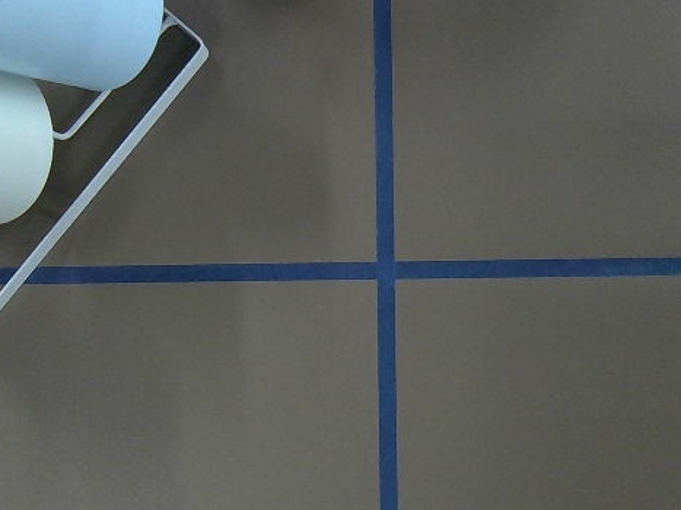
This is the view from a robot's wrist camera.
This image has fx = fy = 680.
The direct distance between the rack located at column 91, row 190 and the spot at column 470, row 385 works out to 24 cm.
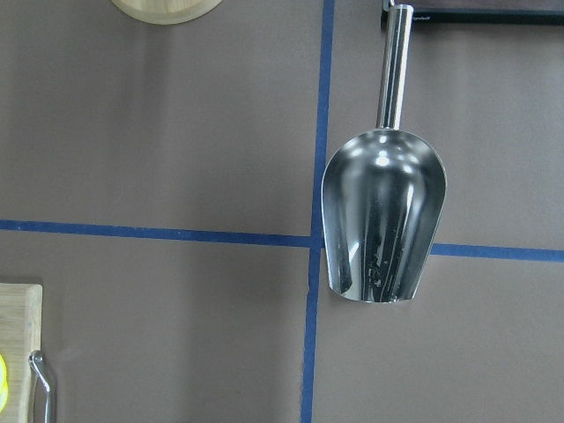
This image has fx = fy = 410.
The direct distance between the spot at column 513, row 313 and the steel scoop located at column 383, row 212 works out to 15 cm.
